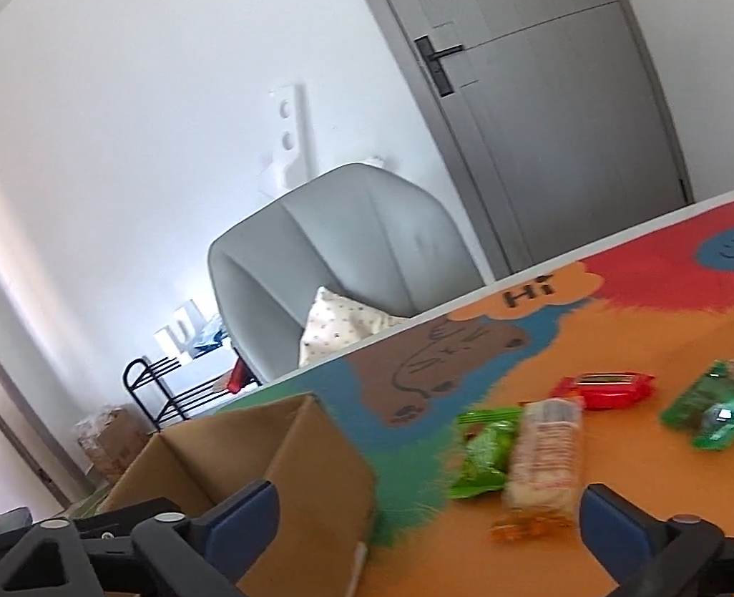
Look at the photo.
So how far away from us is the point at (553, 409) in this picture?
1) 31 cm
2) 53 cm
1

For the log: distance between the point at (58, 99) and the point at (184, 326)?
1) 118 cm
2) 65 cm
1

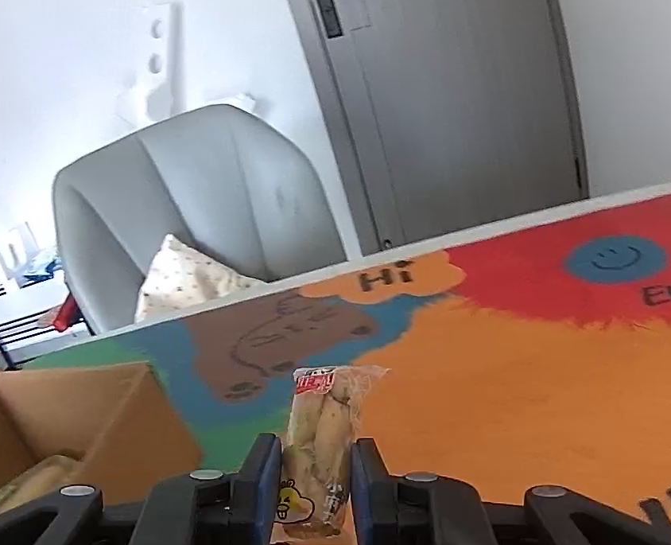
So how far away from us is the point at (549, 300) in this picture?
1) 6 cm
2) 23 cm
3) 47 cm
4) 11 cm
3

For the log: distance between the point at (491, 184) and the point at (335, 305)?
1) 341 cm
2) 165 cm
2

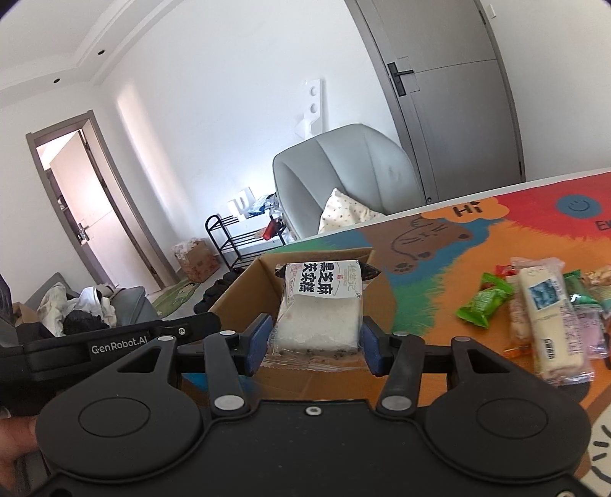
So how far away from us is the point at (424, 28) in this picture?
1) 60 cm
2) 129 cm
2

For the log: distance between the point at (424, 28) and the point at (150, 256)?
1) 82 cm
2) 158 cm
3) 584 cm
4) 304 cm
4

